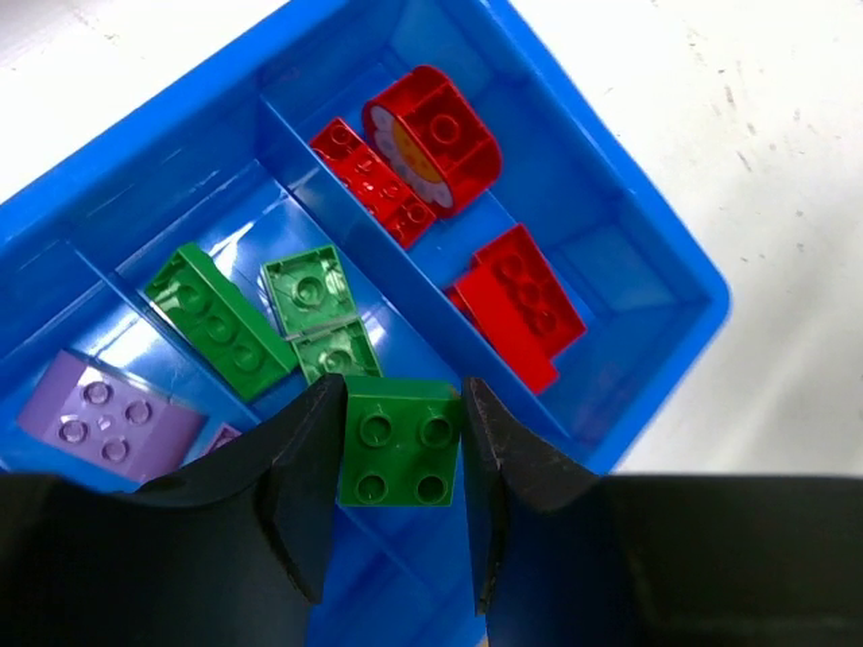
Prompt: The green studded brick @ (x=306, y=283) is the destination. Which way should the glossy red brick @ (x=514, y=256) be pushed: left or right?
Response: left

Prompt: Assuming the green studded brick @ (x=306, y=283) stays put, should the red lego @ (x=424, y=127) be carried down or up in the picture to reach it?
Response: down

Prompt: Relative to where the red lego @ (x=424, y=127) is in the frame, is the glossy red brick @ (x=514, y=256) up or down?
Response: down

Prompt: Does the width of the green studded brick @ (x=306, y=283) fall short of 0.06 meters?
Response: yes

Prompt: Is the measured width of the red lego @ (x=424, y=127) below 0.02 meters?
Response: no

